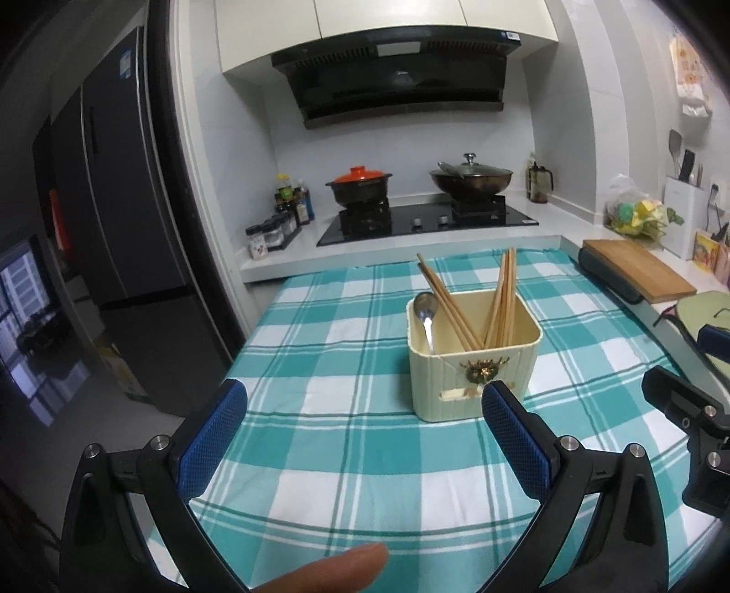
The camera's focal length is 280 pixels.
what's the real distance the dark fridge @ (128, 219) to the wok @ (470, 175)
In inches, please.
About 47.3 inches

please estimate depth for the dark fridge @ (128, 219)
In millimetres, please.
About 721 millimetres

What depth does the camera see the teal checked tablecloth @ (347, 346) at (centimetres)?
About 52.2 centimetres

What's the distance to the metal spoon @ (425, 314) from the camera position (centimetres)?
About 38.6 centimetres

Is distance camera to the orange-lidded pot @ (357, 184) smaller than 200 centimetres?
Yes

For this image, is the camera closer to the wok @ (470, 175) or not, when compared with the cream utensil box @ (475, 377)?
No

